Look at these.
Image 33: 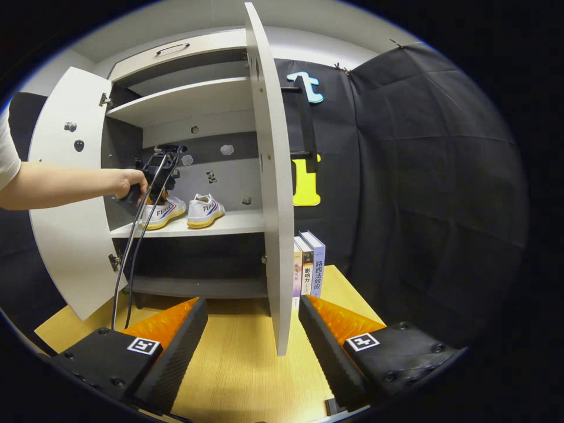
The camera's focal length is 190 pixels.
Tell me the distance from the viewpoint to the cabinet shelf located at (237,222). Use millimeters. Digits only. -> 480
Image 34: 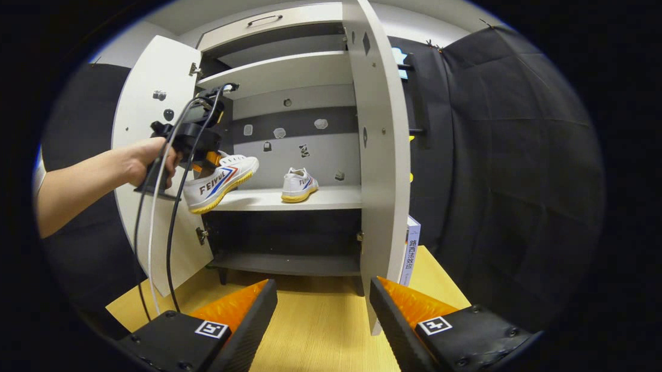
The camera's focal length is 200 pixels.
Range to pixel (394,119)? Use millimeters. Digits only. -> 154
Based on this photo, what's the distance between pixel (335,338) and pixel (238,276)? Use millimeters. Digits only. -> 453
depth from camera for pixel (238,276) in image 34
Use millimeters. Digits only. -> 581
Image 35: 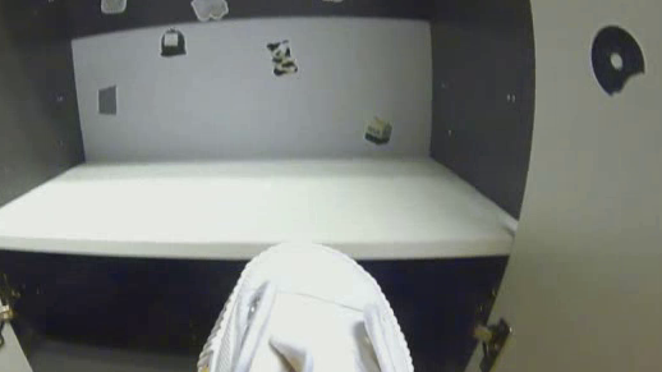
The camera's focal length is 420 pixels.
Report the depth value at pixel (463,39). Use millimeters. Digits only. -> 412
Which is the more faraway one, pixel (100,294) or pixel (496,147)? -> pixel (100,294)
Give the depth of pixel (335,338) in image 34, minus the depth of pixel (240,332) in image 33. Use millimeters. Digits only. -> -101
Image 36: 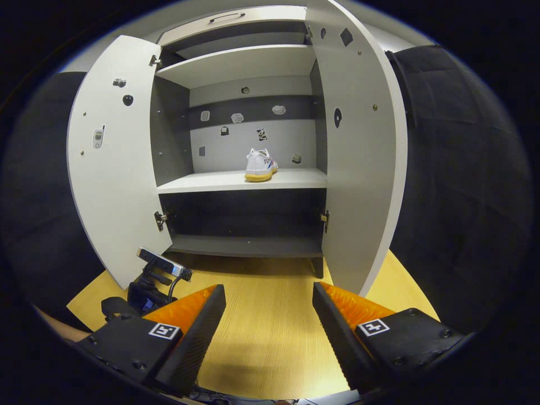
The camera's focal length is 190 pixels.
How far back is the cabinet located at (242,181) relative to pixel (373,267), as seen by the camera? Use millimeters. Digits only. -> 276
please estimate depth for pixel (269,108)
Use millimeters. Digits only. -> 590
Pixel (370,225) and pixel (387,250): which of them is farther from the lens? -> pixel (370,225)
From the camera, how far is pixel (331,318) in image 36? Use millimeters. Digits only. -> 87
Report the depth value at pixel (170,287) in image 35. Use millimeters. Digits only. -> 532
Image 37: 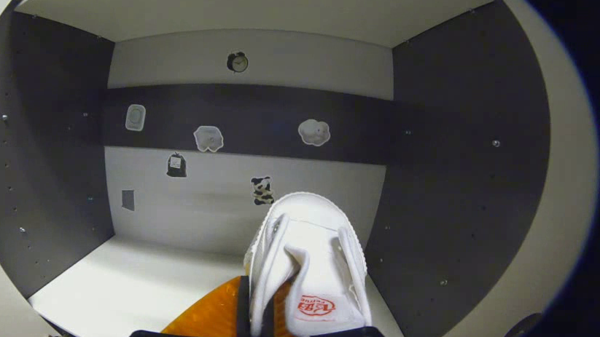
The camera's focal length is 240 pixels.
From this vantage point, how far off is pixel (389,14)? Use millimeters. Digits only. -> 217
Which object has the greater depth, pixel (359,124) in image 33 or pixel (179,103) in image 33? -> pixel (359,124) in image 33
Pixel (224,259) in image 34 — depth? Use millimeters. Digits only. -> 495
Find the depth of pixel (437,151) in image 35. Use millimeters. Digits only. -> 535
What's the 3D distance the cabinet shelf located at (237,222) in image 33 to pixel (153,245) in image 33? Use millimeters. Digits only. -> 480
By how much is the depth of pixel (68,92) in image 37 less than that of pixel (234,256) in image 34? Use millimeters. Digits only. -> 327
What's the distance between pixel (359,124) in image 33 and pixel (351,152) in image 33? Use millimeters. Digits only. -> 204
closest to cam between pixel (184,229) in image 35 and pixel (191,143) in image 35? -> pixel (184,229) in image 35
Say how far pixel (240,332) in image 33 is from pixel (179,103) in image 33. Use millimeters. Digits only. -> 818
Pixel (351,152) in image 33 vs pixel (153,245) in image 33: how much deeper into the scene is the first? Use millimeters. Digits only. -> 271
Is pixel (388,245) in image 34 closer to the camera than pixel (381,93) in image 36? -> No.
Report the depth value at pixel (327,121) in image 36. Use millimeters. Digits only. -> 333
